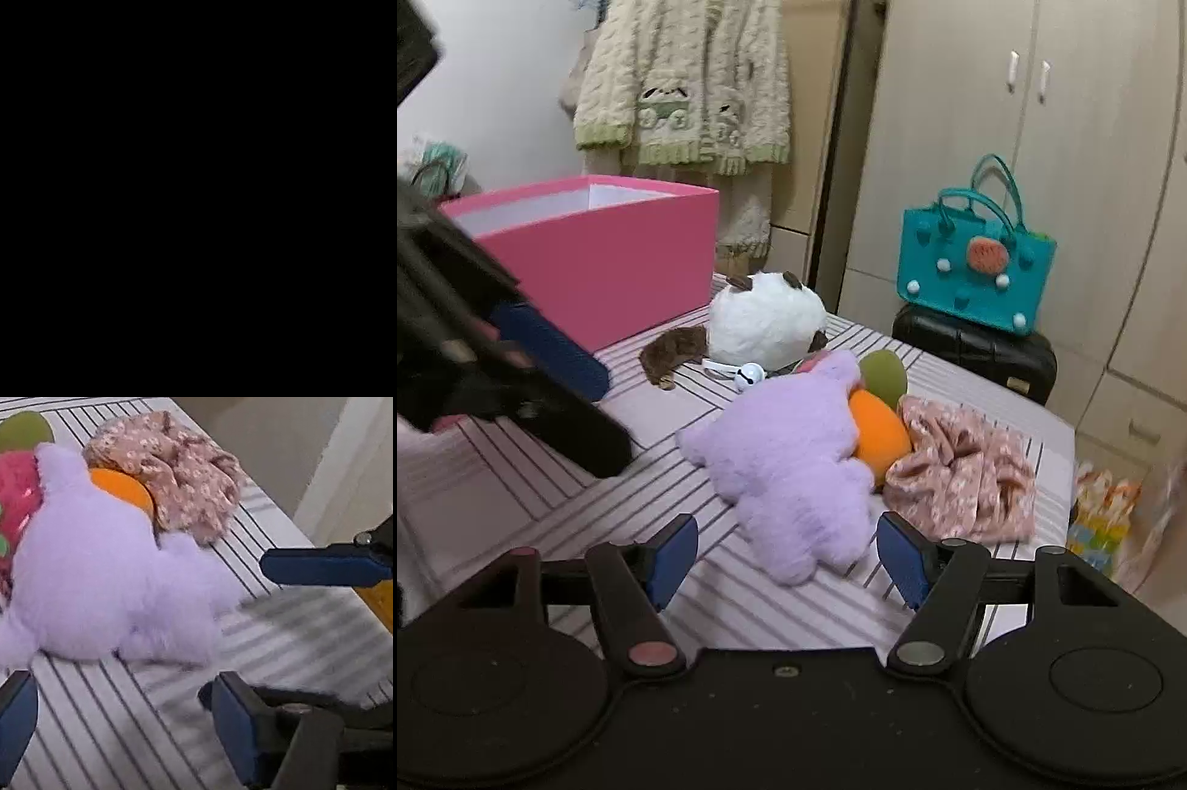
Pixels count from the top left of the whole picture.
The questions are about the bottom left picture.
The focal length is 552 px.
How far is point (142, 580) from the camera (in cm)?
23.0
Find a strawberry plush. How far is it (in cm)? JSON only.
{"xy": [0, 495], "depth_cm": 25.3}
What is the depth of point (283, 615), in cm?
28.4
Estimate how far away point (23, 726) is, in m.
0.133
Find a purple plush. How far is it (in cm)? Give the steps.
Location: (106, 586)
Edge pixels: (15, 554), (223, 621)
Size in the image = √((223 - 15)² + (621 - 554)²) = 219 px
True size ≈ 9.8 cm
Distance from the camera = focal length × true size / size in the image = 552 × 9.8 / 219 = 24.7 cm
